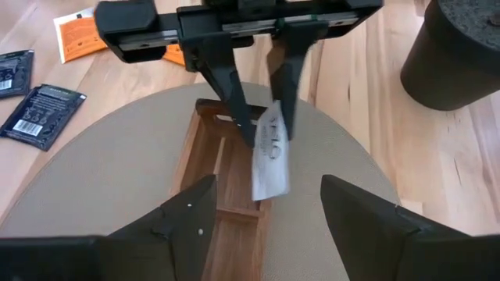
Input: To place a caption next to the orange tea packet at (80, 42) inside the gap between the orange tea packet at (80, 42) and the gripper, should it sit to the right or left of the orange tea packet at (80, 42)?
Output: right
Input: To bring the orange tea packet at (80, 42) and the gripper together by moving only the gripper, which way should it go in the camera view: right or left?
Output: left
